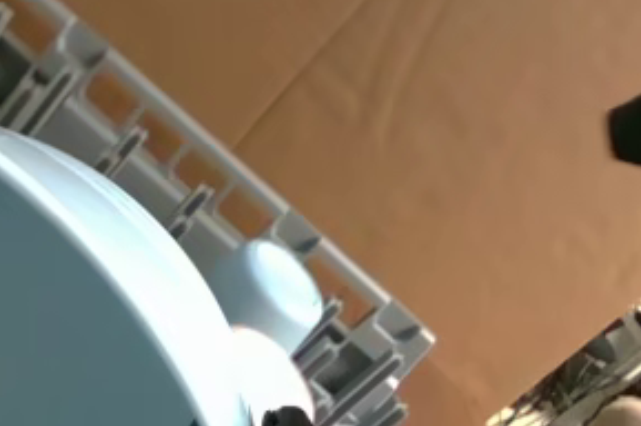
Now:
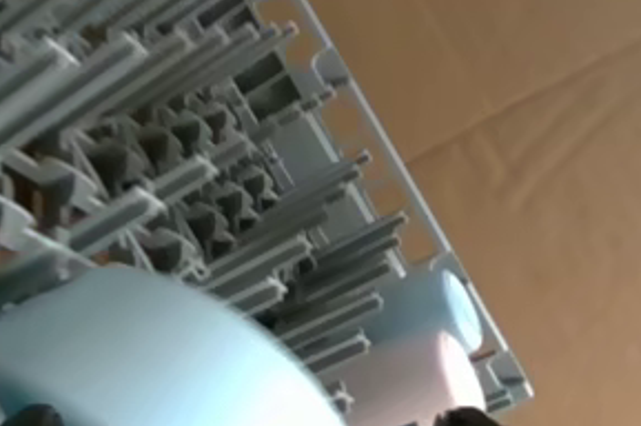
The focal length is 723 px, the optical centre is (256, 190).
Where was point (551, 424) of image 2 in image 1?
[499, 348]
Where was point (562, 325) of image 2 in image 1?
[474, 243]
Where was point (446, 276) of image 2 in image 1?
[255, 248]
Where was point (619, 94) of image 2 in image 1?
out of view
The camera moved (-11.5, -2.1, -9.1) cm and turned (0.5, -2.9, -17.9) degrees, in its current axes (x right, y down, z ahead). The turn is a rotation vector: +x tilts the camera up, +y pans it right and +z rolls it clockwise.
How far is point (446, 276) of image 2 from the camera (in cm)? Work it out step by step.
In image 1: (255, 248)
Lens distortion: small
Without the rotation = (255, 248) rotated by (-0.5, 2.9, 17.9) degrees = (272, 257)
Parallax in x = 272 - 446 = -174 px
Pixels from centre = 272 - 256 = 16 px
Depth = (focal length * move right - pixels from centre * move ahead) / parallax = (723 * (-11.5) - 16 * (-9.1)) / (-174) = (-8314.5 - (-145.6)) / (-174) = -8168.9 / (-174) = 46.9 cm
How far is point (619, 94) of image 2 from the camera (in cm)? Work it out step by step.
In image 1: out of view, so can't triangulate
Estimated depth: about 72.3 cm
